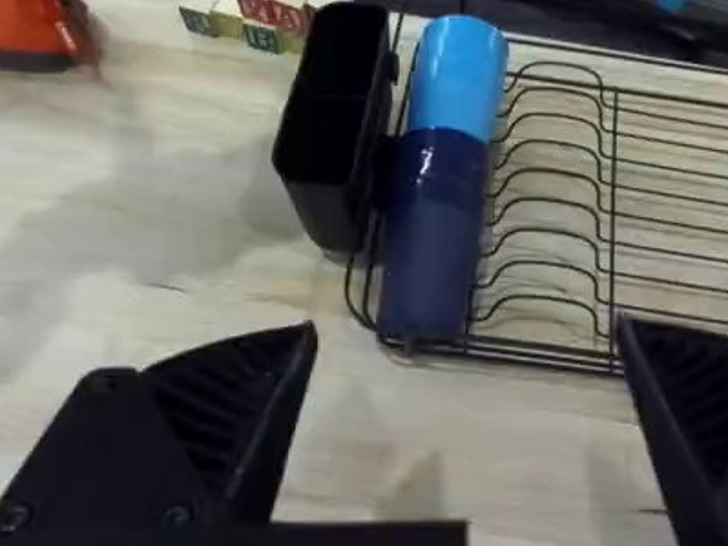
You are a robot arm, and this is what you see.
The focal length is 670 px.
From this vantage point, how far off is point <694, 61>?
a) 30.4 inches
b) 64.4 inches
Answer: b
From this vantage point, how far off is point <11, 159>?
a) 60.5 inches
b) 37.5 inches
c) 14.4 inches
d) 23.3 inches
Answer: d
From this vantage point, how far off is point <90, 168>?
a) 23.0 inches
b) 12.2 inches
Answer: a
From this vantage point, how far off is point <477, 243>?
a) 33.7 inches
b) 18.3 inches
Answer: b
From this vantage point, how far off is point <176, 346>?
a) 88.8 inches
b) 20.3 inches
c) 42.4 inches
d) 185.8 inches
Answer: b
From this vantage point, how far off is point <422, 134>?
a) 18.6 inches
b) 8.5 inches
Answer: a
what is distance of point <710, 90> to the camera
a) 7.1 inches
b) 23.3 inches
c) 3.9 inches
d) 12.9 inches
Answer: b
